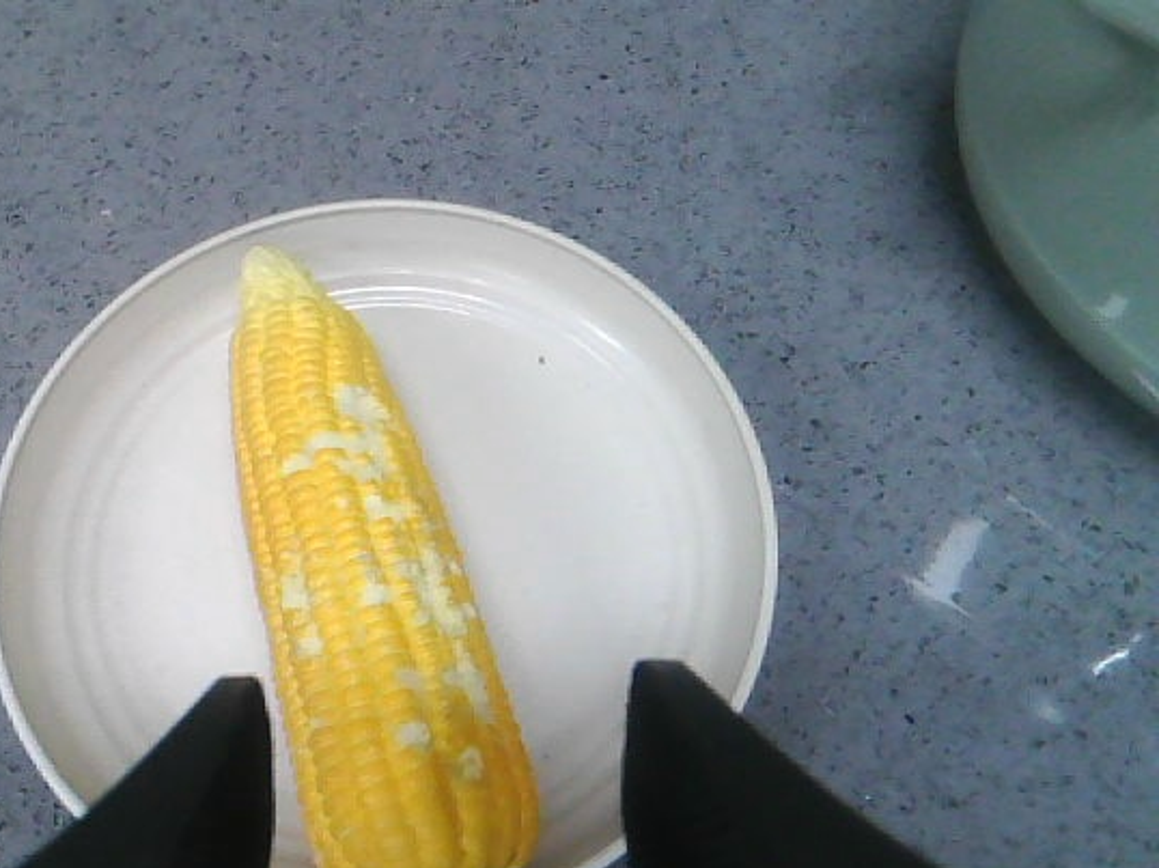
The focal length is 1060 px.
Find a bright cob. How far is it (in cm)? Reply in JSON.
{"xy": [410, 754], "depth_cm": 20.4}
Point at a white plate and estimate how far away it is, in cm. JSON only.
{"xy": [587, 436], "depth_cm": 28.7}
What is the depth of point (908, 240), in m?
0.33
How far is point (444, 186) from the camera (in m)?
0.34
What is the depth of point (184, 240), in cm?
32.9
